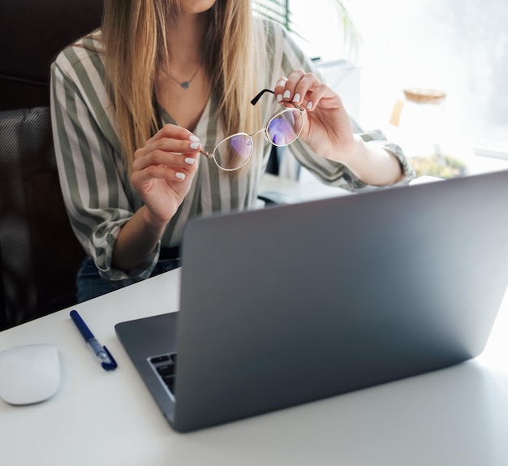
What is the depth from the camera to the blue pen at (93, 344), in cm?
67.6
